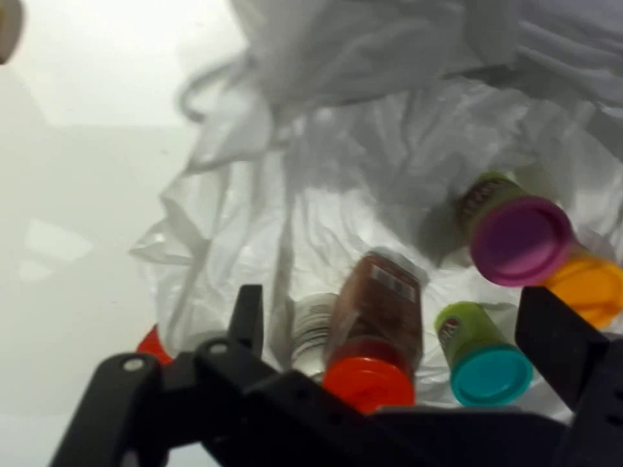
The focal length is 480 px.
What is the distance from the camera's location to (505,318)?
325mm

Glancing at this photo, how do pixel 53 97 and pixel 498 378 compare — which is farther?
pixel 498 378

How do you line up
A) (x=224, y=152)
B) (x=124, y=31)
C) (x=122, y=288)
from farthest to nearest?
(x=122, y=288) > (x=124, y=31) > (x=224, y=152)

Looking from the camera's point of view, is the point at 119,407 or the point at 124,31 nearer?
the point at 119,407

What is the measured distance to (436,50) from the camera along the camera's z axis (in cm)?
24.3

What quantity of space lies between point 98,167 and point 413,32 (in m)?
0.19

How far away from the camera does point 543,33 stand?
0.774 feet

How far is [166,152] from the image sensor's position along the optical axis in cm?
27.5

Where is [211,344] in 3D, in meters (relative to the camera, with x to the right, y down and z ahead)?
(-0.024, 0.027, 0.114)

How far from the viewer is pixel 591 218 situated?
0.957 feet

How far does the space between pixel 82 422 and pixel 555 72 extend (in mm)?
262

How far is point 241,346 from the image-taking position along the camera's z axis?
0.12m

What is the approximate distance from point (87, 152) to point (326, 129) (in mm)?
138

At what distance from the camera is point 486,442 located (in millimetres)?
88

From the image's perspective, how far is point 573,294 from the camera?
0.26 metres

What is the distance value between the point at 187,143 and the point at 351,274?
0.420ft

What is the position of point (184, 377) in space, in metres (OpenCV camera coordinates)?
(-0.030, 0.034, 0.111)

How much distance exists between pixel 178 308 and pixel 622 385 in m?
0.20

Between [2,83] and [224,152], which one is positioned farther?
[2,83]

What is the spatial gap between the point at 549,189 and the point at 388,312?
0.13 meters

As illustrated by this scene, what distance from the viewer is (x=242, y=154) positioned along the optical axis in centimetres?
21.4

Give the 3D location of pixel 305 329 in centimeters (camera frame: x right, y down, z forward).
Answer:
(-0.4, 5.8, 29.0)

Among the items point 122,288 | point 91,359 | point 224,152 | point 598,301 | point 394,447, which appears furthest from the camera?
point 91,359
